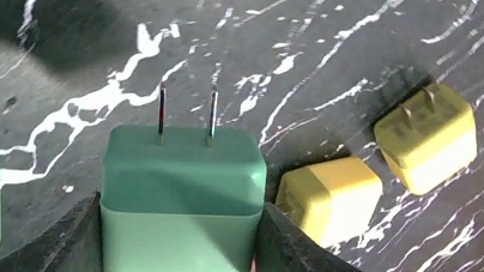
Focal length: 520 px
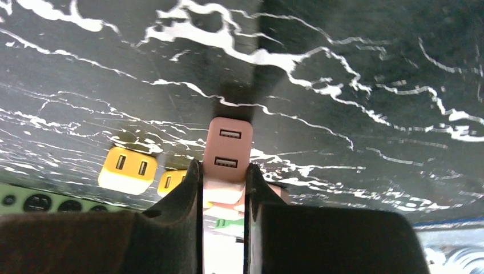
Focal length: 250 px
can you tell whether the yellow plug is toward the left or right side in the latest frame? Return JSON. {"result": "left"}
